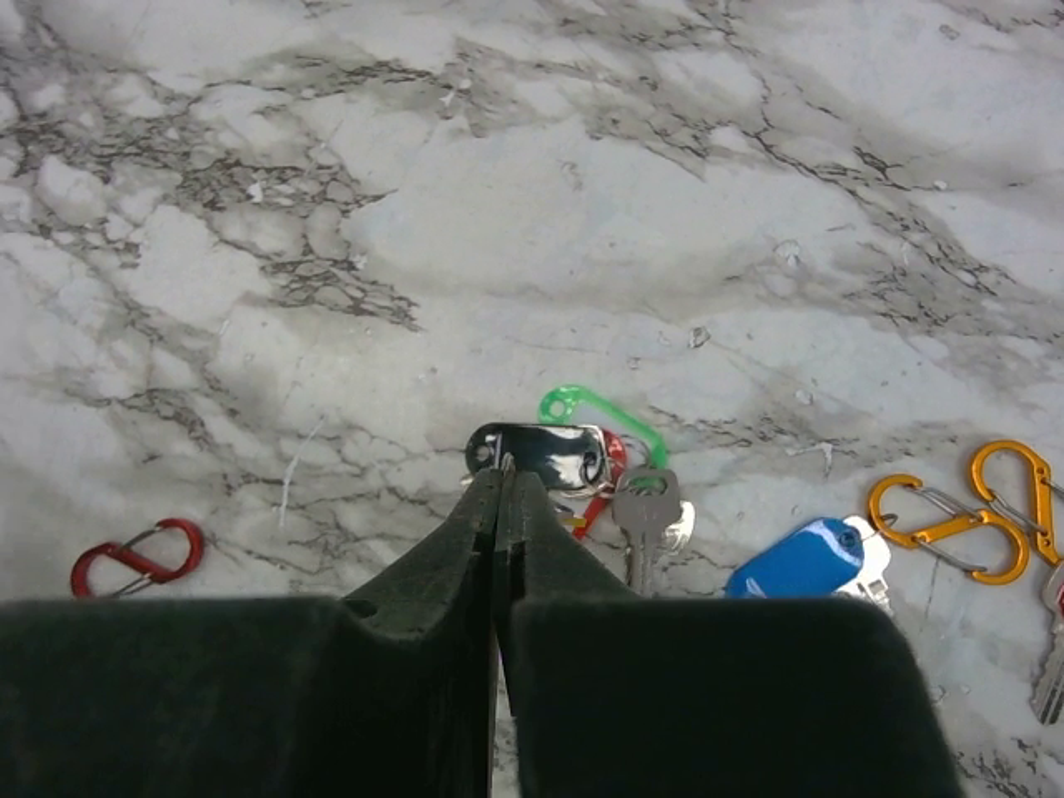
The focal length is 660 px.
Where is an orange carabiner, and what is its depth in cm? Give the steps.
Position in the image: (966, 519)
Edge pixels: (870, 492), (1027, 566)
Size in the image = √((1027 - 870)² + (566 - 492)²) = 174 px
Actual size ≈ 5.3 cm
Distance from the camera = focal length · actual size / size in the image = 660 · 5.3 / 174 = 20.1 cm
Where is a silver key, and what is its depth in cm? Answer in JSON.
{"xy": [649, 507], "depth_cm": 21.6}
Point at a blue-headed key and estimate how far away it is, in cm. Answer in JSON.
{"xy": [818, 557], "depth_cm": 21.3}
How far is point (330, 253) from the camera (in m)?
0.255
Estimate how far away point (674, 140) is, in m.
0.248
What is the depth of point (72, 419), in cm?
25.4
